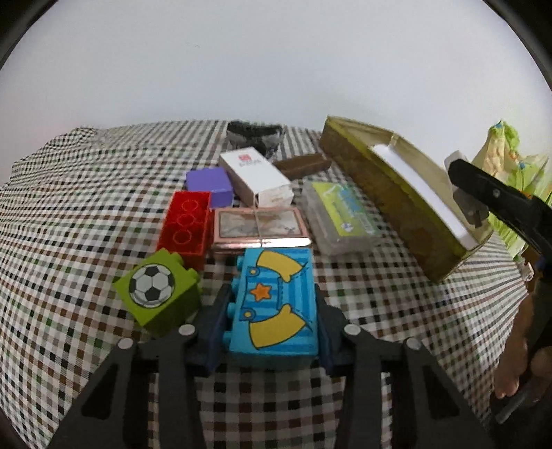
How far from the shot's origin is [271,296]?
0.099 metres

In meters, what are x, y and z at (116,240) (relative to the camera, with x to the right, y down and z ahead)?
(-0.131, 0.012, 0.138)

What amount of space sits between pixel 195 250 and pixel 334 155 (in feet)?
0.810

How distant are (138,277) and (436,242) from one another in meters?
0.236

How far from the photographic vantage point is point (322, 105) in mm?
359

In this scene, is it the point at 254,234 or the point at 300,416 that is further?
the point at 254,234

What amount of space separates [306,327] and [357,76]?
42.9cm

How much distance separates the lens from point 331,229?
157 millimetres

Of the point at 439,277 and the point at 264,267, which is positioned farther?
the point at 439,277

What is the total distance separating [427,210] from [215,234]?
0.629ft

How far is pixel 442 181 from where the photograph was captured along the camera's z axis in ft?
0.946

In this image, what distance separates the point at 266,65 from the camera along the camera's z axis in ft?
0.967

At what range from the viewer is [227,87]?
315 mm

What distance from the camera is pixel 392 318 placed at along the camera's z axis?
134mm

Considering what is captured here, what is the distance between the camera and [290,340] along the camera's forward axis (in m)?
0.082

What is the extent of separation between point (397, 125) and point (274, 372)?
0.514 m

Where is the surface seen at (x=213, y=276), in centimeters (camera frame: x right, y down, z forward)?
(-4.2, 3.5, 13.7)

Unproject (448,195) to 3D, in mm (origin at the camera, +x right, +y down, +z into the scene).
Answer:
(305, -55, 281)

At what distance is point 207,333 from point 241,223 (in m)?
0.091

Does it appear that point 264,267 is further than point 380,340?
Yes

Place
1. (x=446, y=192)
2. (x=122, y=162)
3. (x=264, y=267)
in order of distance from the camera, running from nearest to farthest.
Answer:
(x=264, y=267) → (x=122, y=162) → (x=446, y=192)

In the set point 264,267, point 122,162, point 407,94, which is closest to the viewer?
point 264,267

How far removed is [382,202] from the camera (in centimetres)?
22.5
